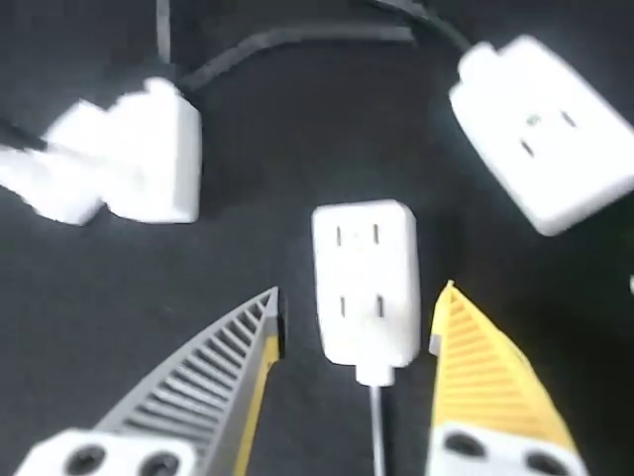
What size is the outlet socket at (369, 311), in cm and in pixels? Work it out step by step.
Real size ≈ 6.6 cm
Endpoints: (362, 202), (375, 399)
Apparent size = √((375 − 362)² + (399 − 202)²) = 197 px
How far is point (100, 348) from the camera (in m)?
0.20
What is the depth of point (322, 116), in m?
0.17
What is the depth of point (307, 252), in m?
0.17
